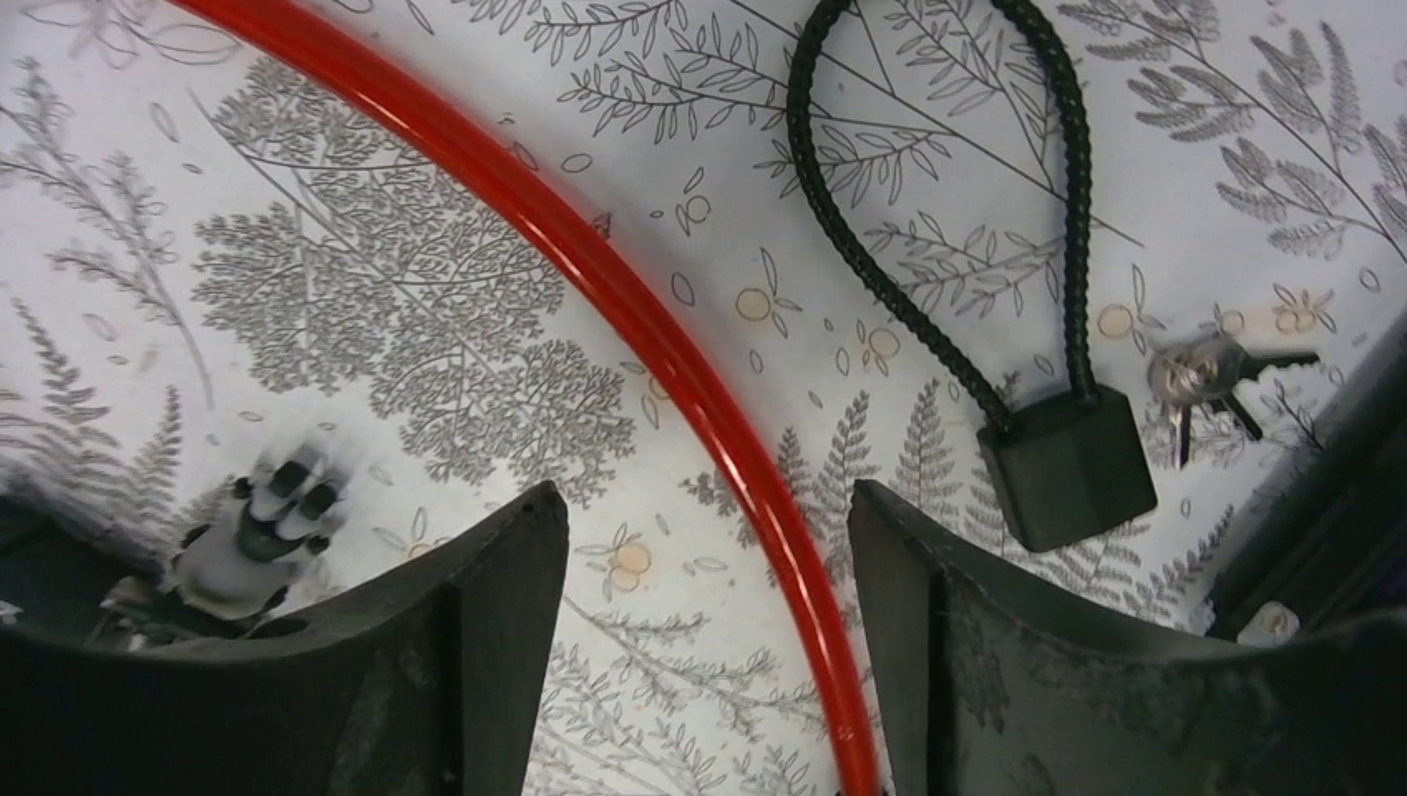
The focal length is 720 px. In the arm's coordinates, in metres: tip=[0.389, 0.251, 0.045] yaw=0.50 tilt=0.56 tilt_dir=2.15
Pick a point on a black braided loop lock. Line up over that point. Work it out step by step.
Black braided loop lock: pixel (803, 58)
Spot straight below the gripper: (714, 438)
Error right in the picture ≈ 0.020 m
Error up in the picture ≈ 0.087 m
Picture right, in the arm's axes = (cos(yaw), sin(yaw)) = (cos(0.50), sin(0.50)) = (0.878, 0.479)
Picture up, in the arm's axes = (-sin(yaw), cos(yaw)) = (-0.479, 0.878)
Move = error right × picture right + error up × picture up = 0.020 × (0.878, 0.479) + 0.087 × (-0.479, 0.878) = (-0.024, 0.086) m
Target = tip + move = (0.389, 0.251) + (-0.024, 0.086) = (0.365, 0.337) m
Distance to move = √((-0.024)² + 0.086²) = 0.089 m
Already lined up (within 0.02 m)? 0.089 ≥ 0.02, so no
